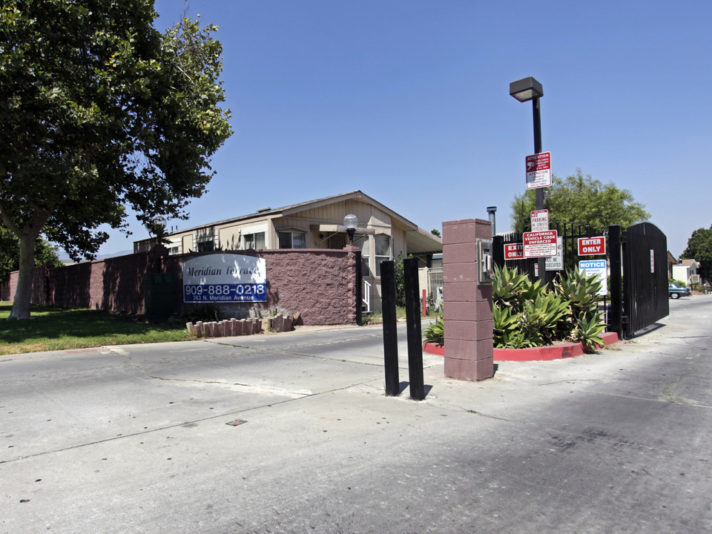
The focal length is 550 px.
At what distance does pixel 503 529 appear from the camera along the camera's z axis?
340 centimetres

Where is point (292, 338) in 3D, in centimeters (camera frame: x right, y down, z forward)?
(-157, 177, 1349)

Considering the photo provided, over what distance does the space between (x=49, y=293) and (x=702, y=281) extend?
278 ft

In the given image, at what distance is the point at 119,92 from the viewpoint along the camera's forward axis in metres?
13.3

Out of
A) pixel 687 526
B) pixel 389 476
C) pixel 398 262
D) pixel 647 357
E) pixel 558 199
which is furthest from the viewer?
pixel 558 199

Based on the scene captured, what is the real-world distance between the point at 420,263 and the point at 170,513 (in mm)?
24865

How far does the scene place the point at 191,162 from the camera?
14703 millimetres

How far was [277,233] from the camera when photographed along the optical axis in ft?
66.0

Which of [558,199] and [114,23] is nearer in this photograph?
[114,23]

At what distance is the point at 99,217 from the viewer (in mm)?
17510

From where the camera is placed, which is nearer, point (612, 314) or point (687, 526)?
point (687, 526)

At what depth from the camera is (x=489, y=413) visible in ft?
19.9

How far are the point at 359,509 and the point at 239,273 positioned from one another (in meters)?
13.2

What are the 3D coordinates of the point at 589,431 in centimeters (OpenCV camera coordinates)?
(228, 160, 542)

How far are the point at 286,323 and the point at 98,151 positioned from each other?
22.8ft

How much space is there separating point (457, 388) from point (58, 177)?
10320mm

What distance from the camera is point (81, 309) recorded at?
2418cm

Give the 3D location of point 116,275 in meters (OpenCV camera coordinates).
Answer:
(-9.60, 0.35, 21.63)

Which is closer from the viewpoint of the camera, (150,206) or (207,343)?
(207,343)

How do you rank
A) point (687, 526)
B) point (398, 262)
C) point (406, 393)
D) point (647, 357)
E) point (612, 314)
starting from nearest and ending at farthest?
point (687, 526) < point (406, 393) < point (647, 357) < point (612, 314) < point (398, 262)

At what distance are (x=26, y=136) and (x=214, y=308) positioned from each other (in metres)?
6.68

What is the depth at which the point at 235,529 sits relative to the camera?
3.31 m

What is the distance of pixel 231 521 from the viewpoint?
343cm
